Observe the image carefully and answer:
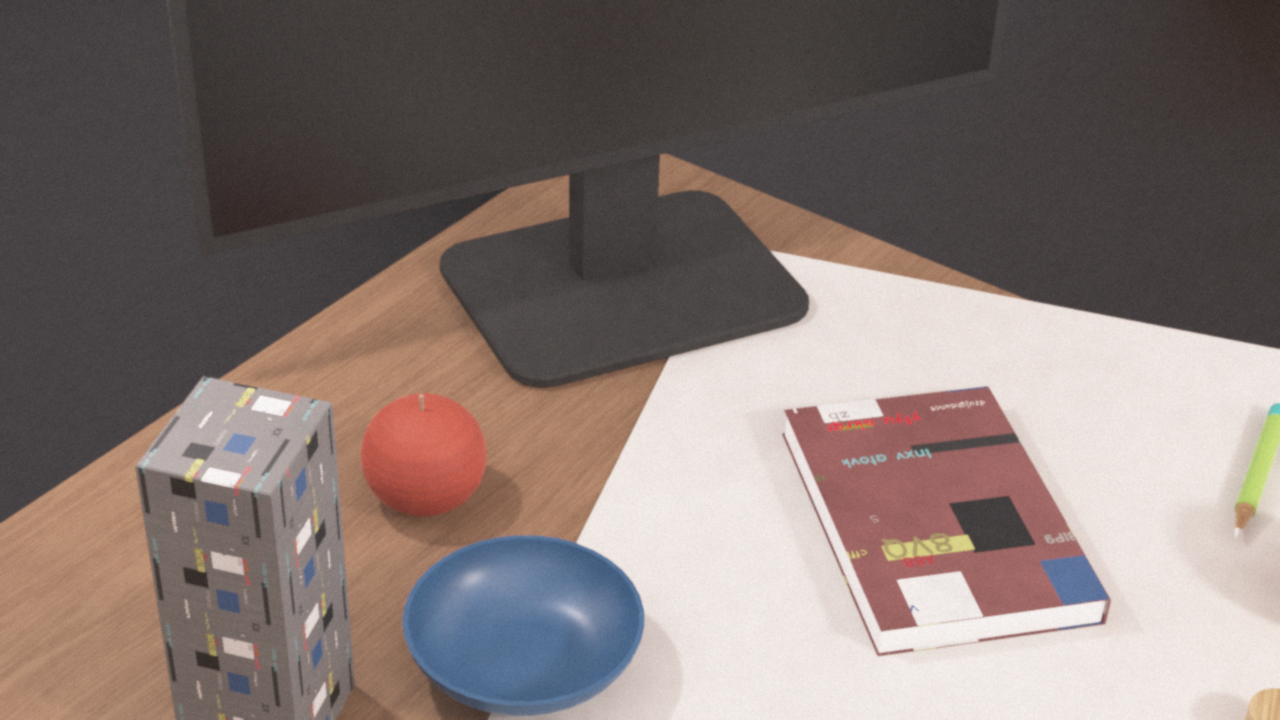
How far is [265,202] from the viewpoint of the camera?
1.23 metres

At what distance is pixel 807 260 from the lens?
143.5 centimetres

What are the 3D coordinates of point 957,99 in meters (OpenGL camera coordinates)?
(0.493, 0.405, -3.161)

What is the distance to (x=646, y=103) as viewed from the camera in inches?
51.74

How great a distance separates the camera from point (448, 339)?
135.2 centimetres

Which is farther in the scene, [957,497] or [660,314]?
[660,314]

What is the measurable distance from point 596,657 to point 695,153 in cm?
196.0

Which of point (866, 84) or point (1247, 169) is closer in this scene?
point (866, 84)

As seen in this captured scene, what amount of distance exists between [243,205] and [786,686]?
435 millimetres

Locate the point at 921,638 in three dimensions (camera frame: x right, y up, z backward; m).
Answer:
(0.156, -0.154, -1.128)

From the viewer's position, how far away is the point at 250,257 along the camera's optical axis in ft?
9.07

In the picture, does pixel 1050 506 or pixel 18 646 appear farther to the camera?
pixel 1050 506

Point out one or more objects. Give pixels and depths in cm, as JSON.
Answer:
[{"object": "monitor", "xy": [542, 109], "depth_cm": 128.2}, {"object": "box", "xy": [249, 555], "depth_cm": 95.5}]

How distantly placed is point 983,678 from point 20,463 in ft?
5.21

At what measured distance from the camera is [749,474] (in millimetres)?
1248

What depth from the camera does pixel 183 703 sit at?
1.03 metres

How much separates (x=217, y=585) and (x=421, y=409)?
234 mm

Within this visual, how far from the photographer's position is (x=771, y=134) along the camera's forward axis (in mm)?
3061
